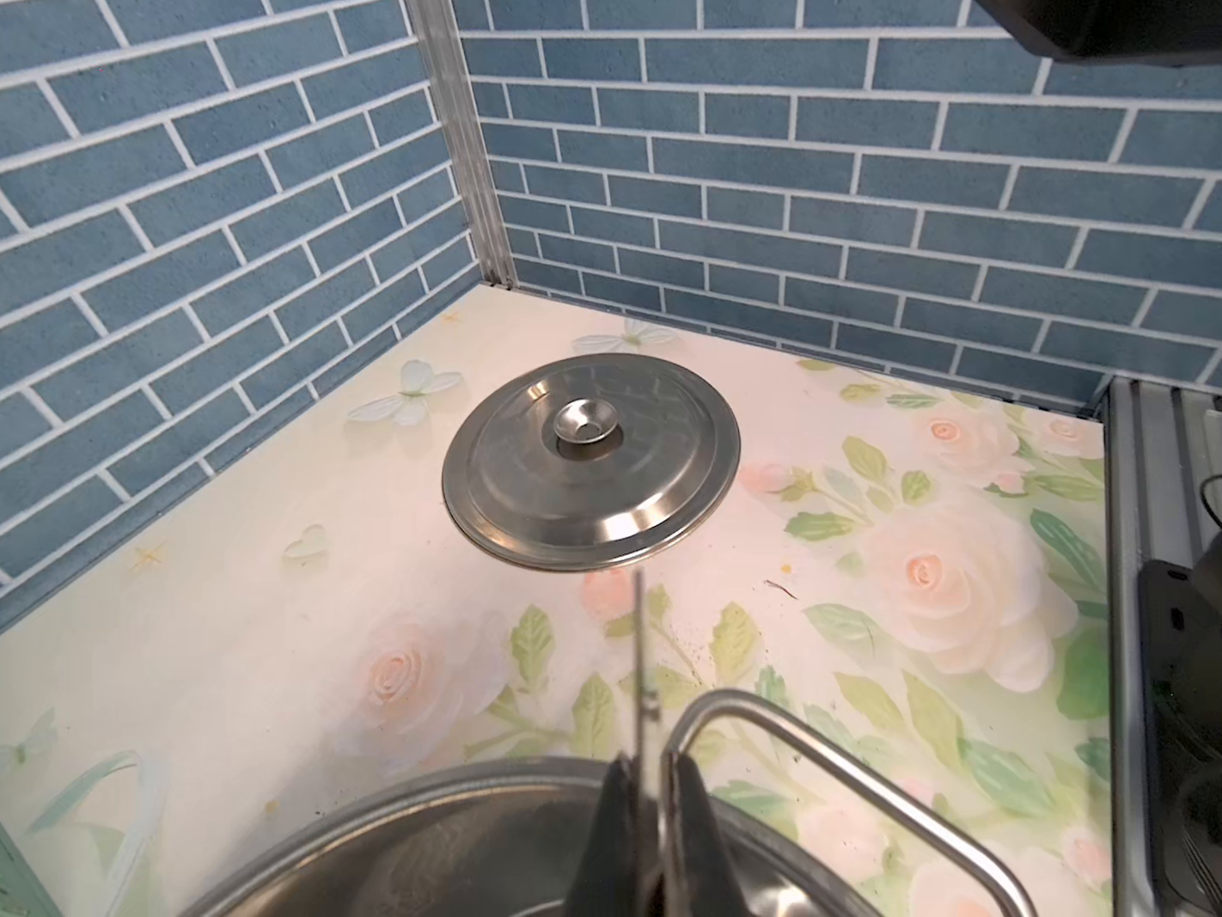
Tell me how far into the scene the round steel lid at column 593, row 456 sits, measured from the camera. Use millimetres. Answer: 484
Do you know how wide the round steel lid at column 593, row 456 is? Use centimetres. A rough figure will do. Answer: 26
